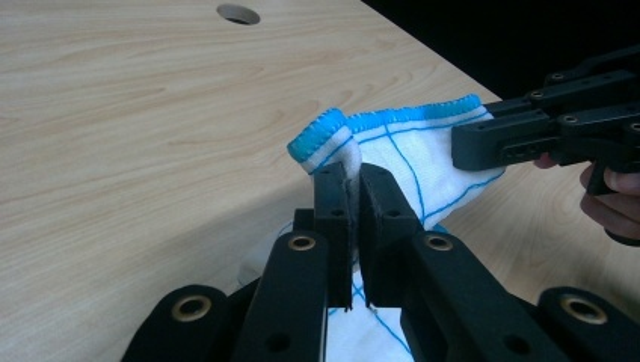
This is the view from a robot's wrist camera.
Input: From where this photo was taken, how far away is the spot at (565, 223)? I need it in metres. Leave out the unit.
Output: 0.298
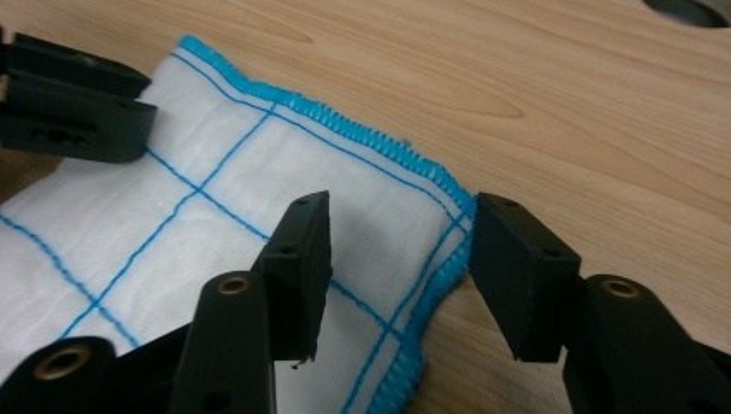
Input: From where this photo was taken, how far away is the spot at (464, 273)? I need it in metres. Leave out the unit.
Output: 0.116
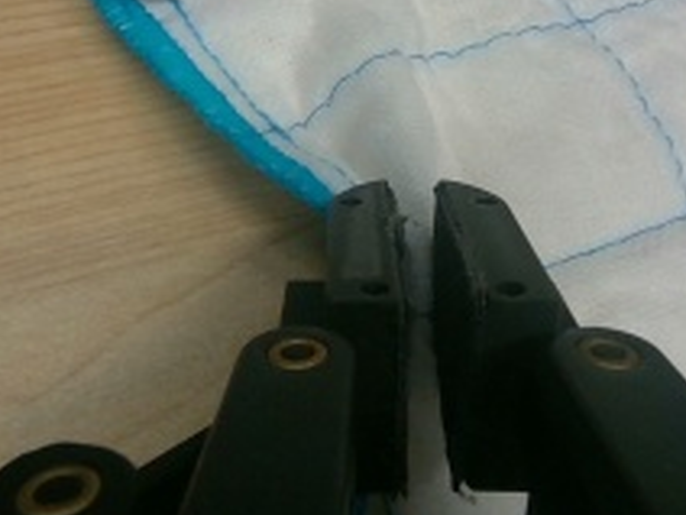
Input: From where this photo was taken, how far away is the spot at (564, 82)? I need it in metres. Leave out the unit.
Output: 0.134
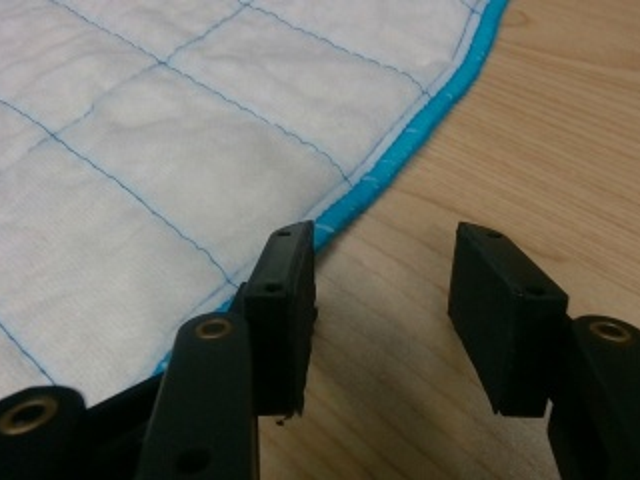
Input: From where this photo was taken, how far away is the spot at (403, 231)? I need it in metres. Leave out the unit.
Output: 0.122
